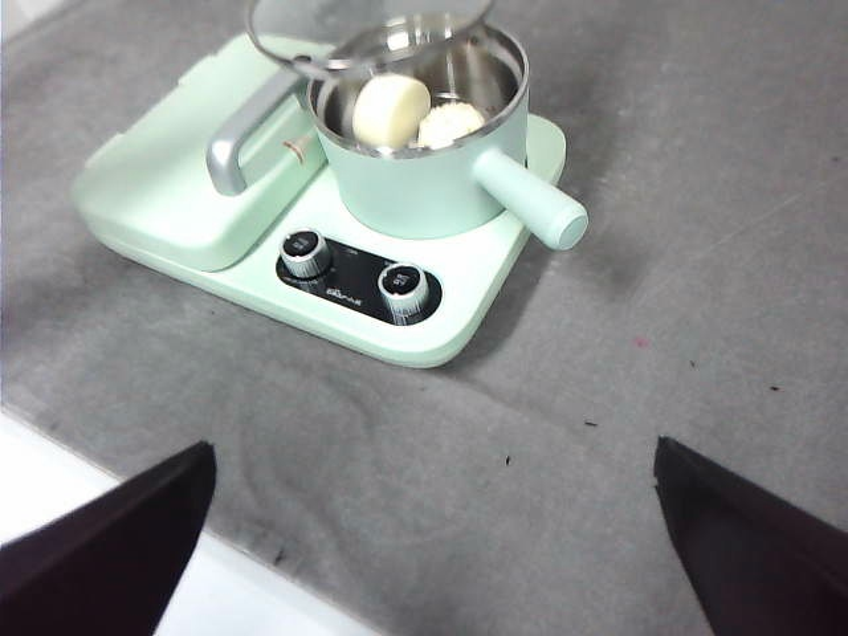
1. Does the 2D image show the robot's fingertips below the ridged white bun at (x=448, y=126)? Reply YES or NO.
YES.
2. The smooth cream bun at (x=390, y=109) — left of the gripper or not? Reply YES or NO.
YES
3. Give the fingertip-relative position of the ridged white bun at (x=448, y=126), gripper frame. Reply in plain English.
Roughly 1.0 centimetres right, 4.4 centimetres up and 34.5 centimetres forward.
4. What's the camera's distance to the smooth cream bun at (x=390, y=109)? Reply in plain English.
Roughly 43.6 centimetres from the viewpoint.
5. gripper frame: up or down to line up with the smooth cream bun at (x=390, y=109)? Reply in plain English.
In the gripper frame, pointing straight at the smooth cream bun at (x=390, y=109) requires the gripper to move up.
